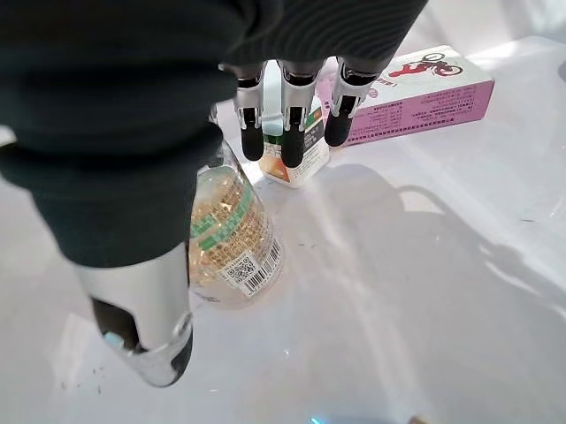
Along the viewing direction, how far away is the pink box located at (424, 93)? Roughly is fine. Tell me briefly.
Answer: 6 inches or so.
What's the range from the camera to the small white bottle located at (309, 165)? Roughly is fine. Tell me briefly.
Answer: The camera is 7 inches from the small white bottle located at (309, 165).
Under 8 inches from the camera, the spot at (536, 344)? Write 1 for yes and 0 for no.
Answer: 1
which is deeper the spot at (410, 411) or the spot at (422, 215)
Tell me briefly.
Answer: That's the spot at (422, 215).
Tell me which of the spot at (447, 185) and the spot at (539, 402) is more distant from the lens. Tell me briefly.
Answer: The spot at (447, 185), it's more distant.
What distance separates the small white bottle located at (309, 165) from the pink box located at (424, 93)? Roughly is fine. Tell me briefly.
Answer: Looks like 3 inches.
So is the spot at (244, 379) further from the camera than 3 inches, would you say? Write 1 for yes and 0 for no.
Answer: 1
Checking: how far is the spot at (276, 299) from my camera right now? Roughly is fine. Tell me briefly.
Answer: That's 5 inches.
